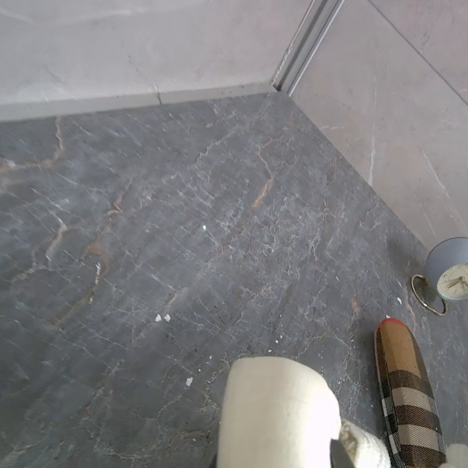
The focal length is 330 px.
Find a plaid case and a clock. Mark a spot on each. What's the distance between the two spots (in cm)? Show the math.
Plaid case: at (414, 429), depth ≈ 30.1 cm
Clock: at (459, 263), depth ≈ 44.5 cm
Difference across the image ≈ 19.2 cm
Depth difference = 44.5 - 30.1 = 14.4 cm
Distance = √(difference across the image² + depth difference²) = √(19.2² + 14.4²) = 24.0 cm
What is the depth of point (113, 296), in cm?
25.4
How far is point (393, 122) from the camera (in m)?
0.60
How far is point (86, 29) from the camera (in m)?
0.32
